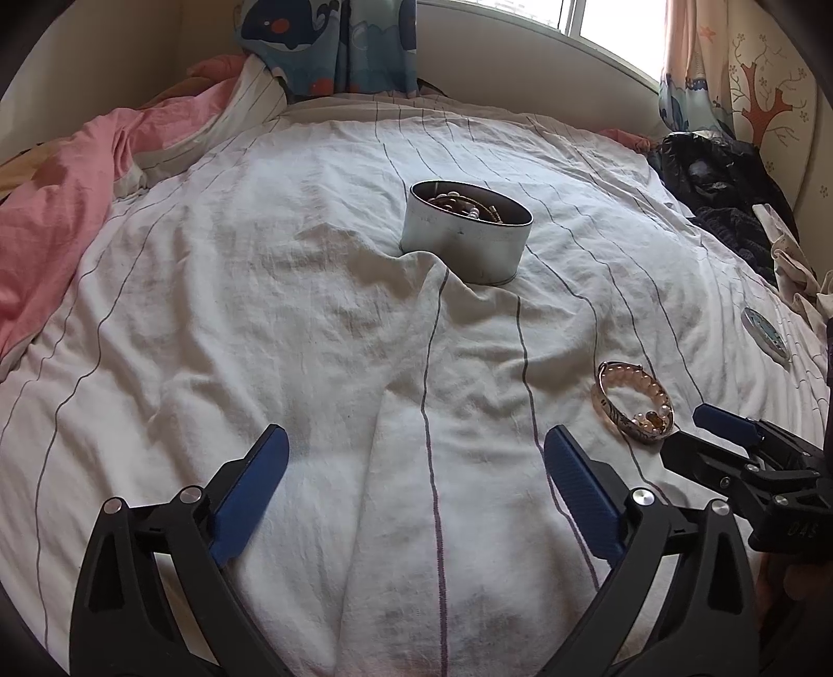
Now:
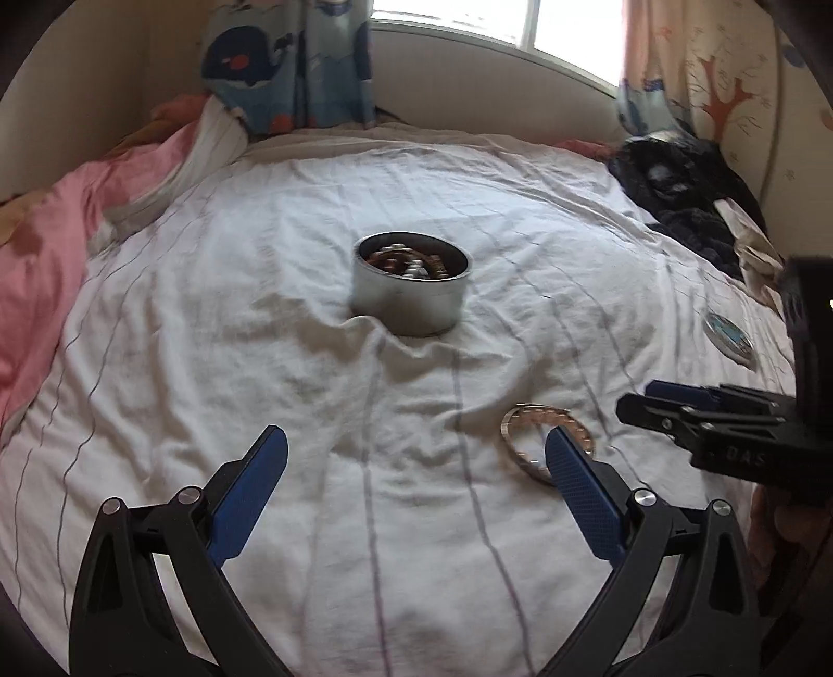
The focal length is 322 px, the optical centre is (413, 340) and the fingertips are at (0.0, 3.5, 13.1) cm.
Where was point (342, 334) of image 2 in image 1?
[400, 268]
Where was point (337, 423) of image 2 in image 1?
[391, 361]
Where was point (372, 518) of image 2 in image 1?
[432, 474]
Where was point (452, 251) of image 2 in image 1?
[510, 204]
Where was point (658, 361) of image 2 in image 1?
[706, 343]
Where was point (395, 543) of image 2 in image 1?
[458, 506]
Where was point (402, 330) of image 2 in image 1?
[460, 275]
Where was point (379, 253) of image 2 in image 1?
[435, 199]
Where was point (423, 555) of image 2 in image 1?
[489, 524]
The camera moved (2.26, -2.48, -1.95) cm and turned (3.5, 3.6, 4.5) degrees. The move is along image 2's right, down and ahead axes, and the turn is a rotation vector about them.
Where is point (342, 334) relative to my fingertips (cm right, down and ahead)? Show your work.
Match in image 1: (400, 268)
Lens distortion: small
Corrected for the turn = (400, 268) rotated by (-3.5, -3.6, -4.5) degrees = (375, 290)
Shift in y = 290 - 334 = -44 px
Pixels from centre = 290 - 340 = -50 px
Depth = (focal length · move down - pixels from centre · move ahead) / shift = (322 · (-2.48) - (-50) · (-1.95)) / (-44) = (-798.56 - 97.5) / (-44) = -896.06 / (-44) = 20.4 cm
Right of the camera = (x - centre x) · depth / focal length = (342 - 413) · 20.4 / 322 = -4.5 cm
Down from the camera = (y - centre y) · depth / focal length = (334 - 340) · 20.4 / 322 = -0.4 cm
Offset = (right, down, depth) - fingertips = (-4.5, -0.4, 20.4) - (0.0, 3.5, 13.1) = (-4.5, -3.9, 7.3) cm
Is that point where the fingertips would close? no
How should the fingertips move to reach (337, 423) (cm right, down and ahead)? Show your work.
Match in image 1: (391, 361)
Lens distortion: too large to triangulate
Estimated depth ≈ 16.5 cm
Right of the camera ≈ -4.1 cm
Down from the camera ≈ 4.4 cm
Offset = (right, down, depth) - fingertips = (-4.1, 4.4, 16.5) - (0.0, 3.5, 13.1) = (-4.1, 0.9, 3.4) cm
Is that point where the fingertips would close? no
